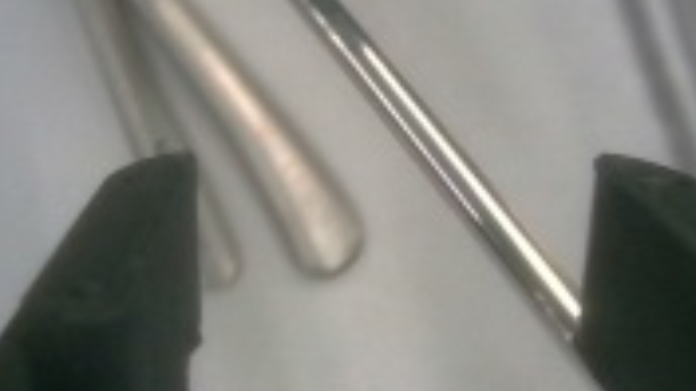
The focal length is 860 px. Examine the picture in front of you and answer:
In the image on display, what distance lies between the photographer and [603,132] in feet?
0.749

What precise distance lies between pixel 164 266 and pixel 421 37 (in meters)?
0.155

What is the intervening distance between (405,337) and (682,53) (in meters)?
0.109

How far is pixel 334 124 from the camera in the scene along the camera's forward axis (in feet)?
0.719

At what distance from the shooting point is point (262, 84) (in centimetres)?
21.9

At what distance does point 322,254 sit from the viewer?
0.212 meters

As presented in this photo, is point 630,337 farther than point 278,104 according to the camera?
No

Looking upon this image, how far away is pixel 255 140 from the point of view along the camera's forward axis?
0.215 metres

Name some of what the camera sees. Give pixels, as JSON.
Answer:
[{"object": "rod", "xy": [389, 104]}]

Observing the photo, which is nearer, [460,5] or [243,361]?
[243,361]

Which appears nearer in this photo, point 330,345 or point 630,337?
point 630,337

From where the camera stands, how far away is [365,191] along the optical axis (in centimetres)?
21.7

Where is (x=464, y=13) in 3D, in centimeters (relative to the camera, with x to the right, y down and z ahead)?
(3.1, -4.9, 23.0)

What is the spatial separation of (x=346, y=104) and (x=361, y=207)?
2.7 cm

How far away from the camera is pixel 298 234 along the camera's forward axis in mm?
212

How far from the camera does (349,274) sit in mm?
212

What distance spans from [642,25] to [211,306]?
0.453 feet

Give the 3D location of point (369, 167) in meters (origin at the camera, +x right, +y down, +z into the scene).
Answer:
(0.005, -0.007, 0.218)
